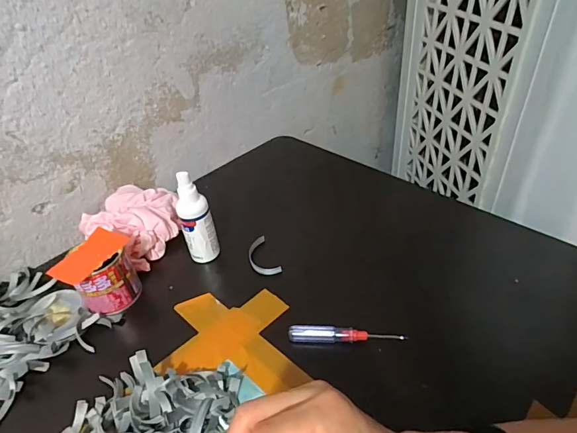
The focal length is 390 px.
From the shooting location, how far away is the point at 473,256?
1.939ft

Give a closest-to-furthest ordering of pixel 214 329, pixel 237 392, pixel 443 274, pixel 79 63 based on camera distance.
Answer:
pixel 237 392, pixel 214 329, pixel 79 63, pixel 443 274

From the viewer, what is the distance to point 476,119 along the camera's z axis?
0.68m

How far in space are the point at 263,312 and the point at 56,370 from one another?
0.23 meters

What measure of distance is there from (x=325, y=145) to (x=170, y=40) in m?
0.46

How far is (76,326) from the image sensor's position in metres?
0.43

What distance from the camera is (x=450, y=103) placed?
74.4 centimetres

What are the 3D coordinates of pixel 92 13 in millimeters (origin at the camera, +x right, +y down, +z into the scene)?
(-238, -246, 472)

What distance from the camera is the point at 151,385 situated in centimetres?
36.6

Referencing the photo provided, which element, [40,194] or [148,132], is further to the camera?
[148,132]

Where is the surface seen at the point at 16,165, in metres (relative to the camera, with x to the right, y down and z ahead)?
(-0.335, -0.063, 0.478)

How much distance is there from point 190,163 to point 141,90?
150 mm

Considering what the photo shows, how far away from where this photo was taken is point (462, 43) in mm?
671

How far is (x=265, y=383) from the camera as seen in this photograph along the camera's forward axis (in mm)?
383

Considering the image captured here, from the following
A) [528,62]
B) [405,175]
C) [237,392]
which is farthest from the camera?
[405,175]

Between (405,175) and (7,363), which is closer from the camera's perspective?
(7,363)

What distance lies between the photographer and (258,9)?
639mm

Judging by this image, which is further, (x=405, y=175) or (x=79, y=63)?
(x=405, y=175)

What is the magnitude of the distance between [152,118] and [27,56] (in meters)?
0.17

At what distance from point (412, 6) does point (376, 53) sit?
0.15 m

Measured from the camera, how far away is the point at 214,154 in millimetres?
697

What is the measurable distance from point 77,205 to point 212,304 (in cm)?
25.7

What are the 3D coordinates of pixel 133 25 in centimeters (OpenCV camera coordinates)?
(-20.4, -25.1, 51.1)
